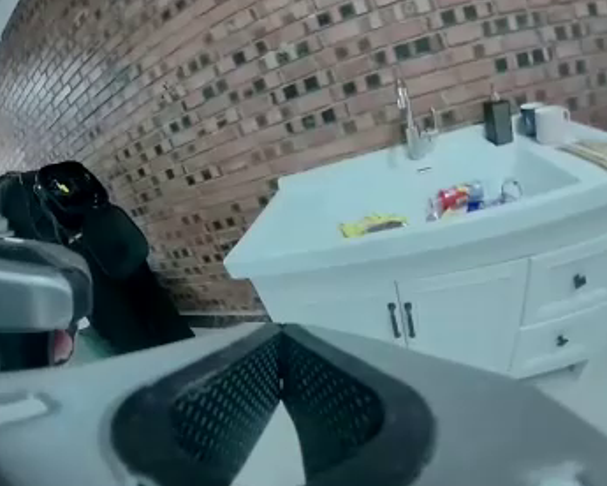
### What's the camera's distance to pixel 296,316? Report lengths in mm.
I'd say 709 millimetres.

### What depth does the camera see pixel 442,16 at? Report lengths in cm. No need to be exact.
Somewhere near 58 centimetres.

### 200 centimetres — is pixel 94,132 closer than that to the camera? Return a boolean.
True

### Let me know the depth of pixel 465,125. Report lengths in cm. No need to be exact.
Looks like 75 centimetres.

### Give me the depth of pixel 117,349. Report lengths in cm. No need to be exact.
About 109 centimetres.

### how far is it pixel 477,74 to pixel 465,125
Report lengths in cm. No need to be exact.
17 centimetres or so.

